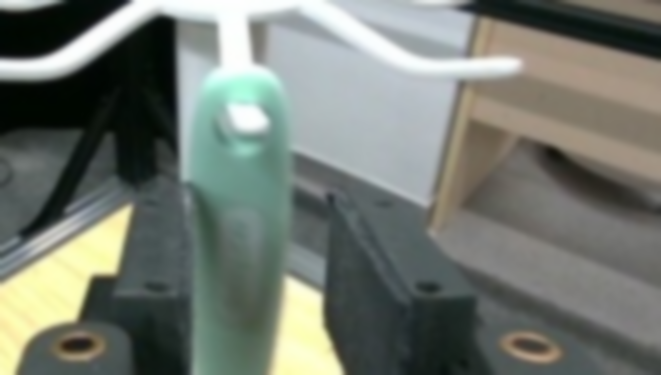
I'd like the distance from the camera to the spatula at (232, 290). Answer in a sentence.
From where the picture was taken, the spatula at (232, 290) is about 10.9 centimetres away.

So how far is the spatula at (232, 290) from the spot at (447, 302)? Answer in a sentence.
The distance separating the spatula at (232, 290) and the spot at (447, 302) is roughly 4.3 centimetres.

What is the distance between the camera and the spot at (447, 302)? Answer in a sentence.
The camera sees the spot at (447, 302) at a depth of 7.6 centimetres.

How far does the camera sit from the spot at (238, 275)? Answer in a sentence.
In this image, the depth of the spot at (238, 275) is roughly 10.6 centimetres.

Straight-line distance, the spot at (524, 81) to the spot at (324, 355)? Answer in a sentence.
The spot at (324, 355) lies at a distance from the spot at (524, 81) of about 101.8 centimetres.

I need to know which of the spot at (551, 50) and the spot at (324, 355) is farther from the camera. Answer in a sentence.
Comparing the spot at (551, 50) with the spot at (324, 355), the object at greater depth is the spot at (551, 50).

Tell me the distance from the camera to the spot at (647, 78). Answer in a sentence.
Measured from the camera, the spot at (647, 78) is 134.7 centimetres away.

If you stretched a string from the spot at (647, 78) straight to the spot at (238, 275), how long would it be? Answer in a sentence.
The direct distance between the spot at (647, 78) and the spot at (238, 275) works out to 138.6 centimetres.

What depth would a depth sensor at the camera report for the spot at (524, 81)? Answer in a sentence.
The depth of the spot at (524, 81) is 145.9 centimetres.

